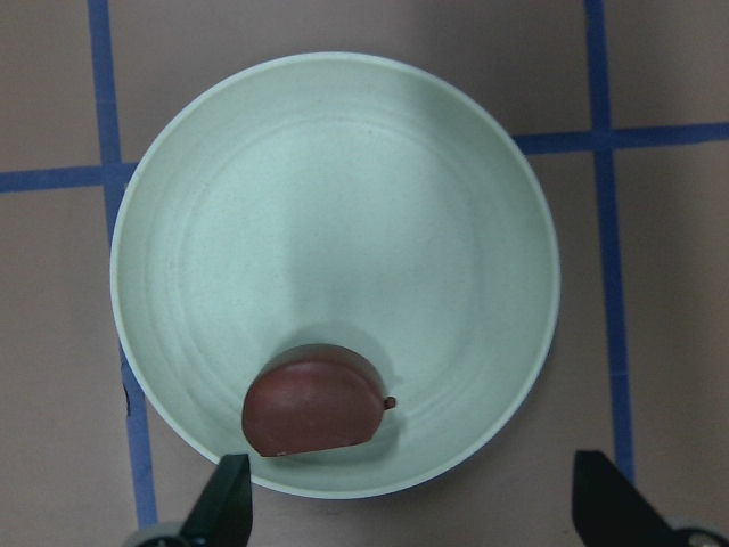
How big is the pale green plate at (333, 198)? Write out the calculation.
Physical size ~ 19.8 cm
Opposite edges: (111, 275), (558, 275)
Size in pixels = 558 - 111 = 447 px
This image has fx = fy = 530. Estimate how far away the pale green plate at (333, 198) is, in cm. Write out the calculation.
Depth = focal length * physical size / size in pixels = 530 * 19.8 / 447 = 23.5 cm
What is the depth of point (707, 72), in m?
0.260
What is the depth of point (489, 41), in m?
0.257
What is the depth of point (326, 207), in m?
0.256
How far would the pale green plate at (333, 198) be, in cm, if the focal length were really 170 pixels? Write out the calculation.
Depth = focal length * physical size / size in pixels = 170 * 19.8 / 447 = 7.5 cm
